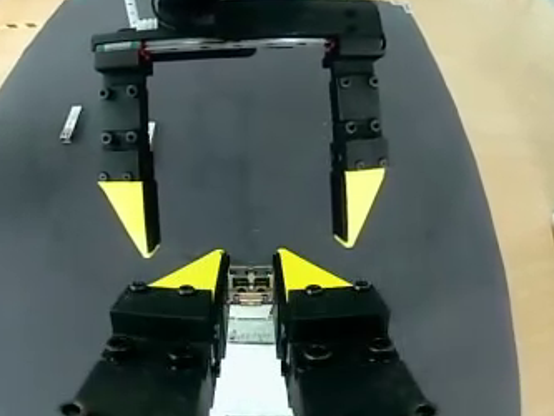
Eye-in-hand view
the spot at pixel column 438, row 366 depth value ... 28.7 cm.
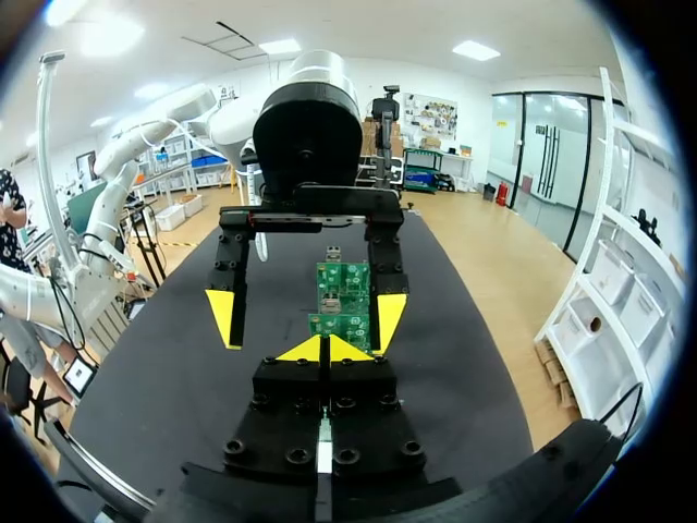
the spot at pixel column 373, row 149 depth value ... 341.2 cm.
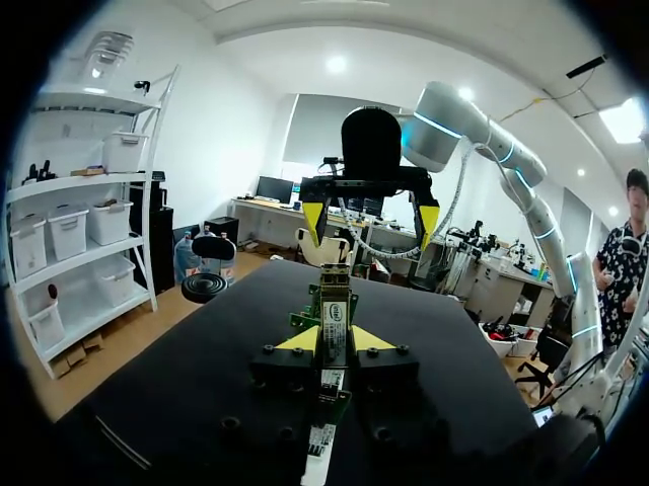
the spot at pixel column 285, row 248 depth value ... 326.4 cm.
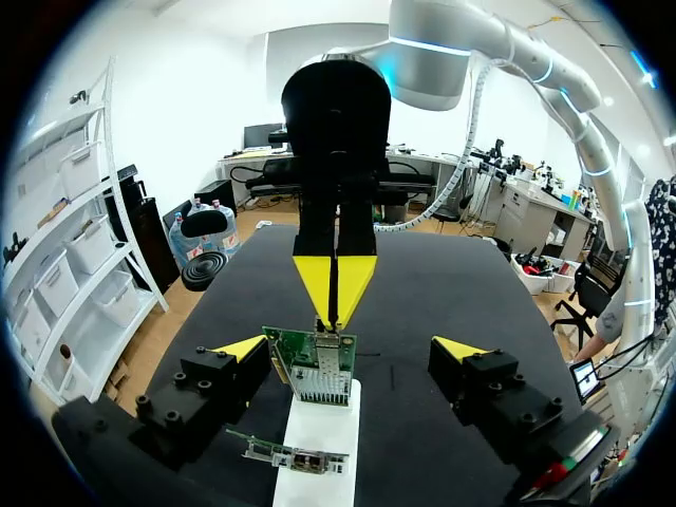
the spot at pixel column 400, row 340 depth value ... 30.4 cm.
